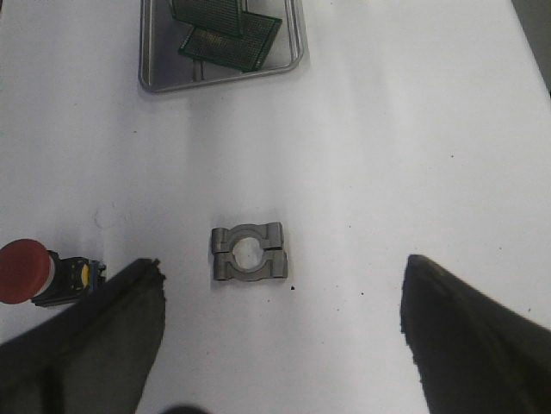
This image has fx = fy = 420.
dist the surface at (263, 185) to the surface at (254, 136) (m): 0.044
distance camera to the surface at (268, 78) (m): 0.366
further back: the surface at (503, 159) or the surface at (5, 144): surface at (5, 144)
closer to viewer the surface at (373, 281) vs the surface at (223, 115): surface at (373, 281)
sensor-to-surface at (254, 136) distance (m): 0.348
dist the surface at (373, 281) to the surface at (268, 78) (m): 0.190
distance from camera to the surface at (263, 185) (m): 0.332
